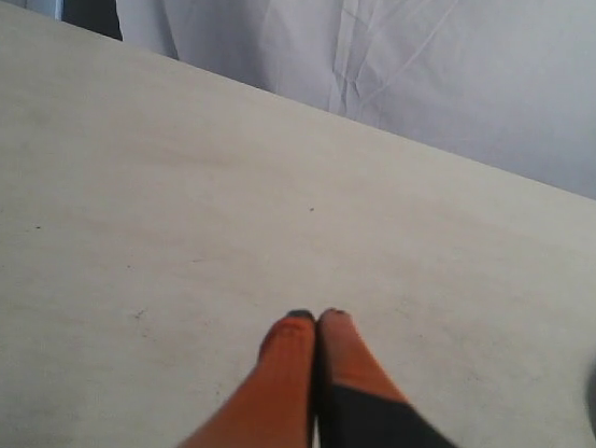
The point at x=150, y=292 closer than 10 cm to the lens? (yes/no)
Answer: no
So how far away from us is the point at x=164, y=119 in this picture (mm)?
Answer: 512 mm from the camera.
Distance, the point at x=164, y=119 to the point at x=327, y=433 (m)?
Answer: Just about 0.462 m.
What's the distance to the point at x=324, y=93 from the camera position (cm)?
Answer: Estimated at 78.1 cm.
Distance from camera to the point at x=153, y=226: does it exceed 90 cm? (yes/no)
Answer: no
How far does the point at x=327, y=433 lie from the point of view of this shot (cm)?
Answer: It's 9.1 cm away.
